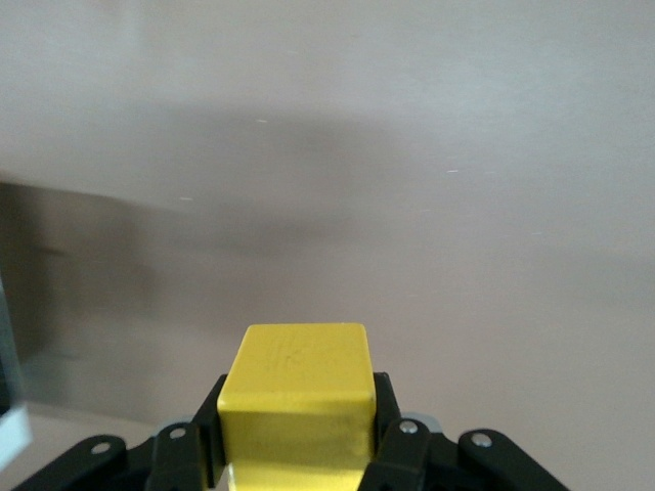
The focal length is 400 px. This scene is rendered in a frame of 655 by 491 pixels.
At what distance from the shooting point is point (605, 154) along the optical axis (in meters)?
0.39

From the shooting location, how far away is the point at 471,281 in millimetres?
457

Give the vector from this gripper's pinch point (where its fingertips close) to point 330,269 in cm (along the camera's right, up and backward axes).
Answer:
(1.1, 3.3, -31.6)

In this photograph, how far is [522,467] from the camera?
9.5cm

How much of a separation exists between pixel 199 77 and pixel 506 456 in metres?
0.45

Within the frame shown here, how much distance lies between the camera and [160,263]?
1.692 feet

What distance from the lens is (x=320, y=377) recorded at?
12.8 centimetres

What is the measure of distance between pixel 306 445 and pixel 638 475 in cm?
59.8

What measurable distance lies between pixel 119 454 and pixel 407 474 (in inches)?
2.98

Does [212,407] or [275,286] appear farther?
[275,286]

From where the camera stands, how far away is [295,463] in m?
0.12

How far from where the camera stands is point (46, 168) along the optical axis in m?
0.50

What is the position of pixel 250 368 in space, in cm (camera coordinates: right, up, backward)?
(-2.7, -4.2, -13.5)

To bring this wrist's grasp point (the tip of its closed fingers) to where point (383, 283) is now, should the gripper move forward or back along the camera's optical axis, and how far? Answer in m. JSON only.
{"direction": "forward", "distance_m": 0.311}

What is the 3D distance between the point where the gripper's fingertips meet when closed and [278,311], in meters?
0.35

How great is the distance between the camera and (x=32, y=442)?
0.67 m

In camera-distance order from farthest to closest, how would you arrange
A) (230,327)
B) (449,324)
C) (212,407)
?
(230,327)
(449,324)
(212,407)

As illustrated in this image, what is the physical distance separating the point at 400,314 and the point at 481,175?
0.19 metres

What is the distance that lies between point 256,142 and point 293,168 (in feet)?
0.17

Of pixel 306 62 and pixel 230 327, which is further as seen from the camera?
pixel 230 327

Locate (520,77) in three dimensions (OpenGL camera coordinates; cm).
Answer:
(18.6, 16.6, -38.4)

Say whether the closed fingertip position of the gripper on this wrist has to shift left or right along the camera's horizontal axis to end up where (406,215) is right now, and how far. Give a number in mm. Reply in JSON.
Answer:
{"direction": "right", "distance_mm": 97}

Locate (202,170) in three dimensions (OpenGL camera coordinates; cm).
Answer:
(-15.1, 9.1, -46.7)

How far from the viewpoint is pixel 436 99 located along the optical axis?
15.85 inches

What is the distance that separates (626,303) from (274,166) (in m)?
0.42

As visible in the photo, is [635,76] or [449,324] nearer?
[635,76]

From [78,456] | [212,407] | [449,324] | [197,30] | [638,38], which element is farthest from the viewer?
[449,324]
